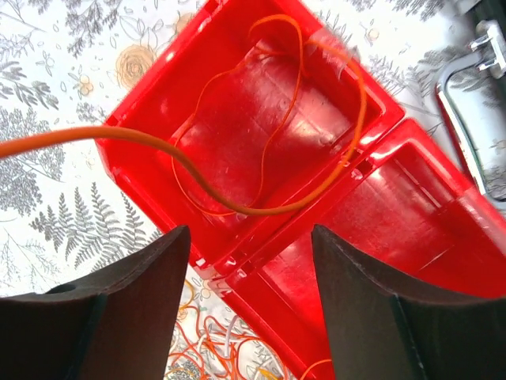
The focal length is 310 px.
**Question:** how far sideways is the floral cloth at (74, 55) from the tool tip
**Answer:** About 15.7 centimetres left, I think.

**Question:** Gripper needs to go left or right to reach the red tray at (399, 202)?
**Answer:** Right, no doubt.

**Question:** How far is it, along the gripper's heading, from the fingertips to the floral cloth?
**Answer:** 18.5 centimetres along the approach axis.

**Question:** Would the red tray at (399, 202) remain out ahead of the end effector after it moves 4 centimetres forward? Yes or no?
**Answer:** yes

